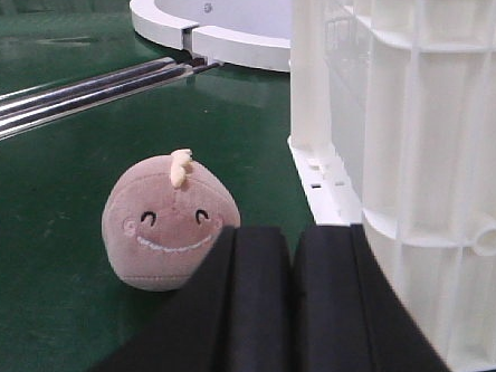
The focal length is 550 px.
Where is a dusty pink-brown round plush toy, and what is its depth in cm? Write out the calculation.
Pixel: (169, 226)
Edge pixels: (113, 269), (210, 171)
Size in pixels = √((210 − 113)² + (269 − 171)²) = 138 px
Real size ≈ 7.8 cm
Depth = focal length × real size / size in pixels = 550 × 7.8 / 138 = 31.1 cm
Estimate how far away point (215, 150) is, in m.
0.52
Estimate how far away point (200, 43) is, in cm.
74.7
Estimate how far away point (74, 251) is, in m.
0.38
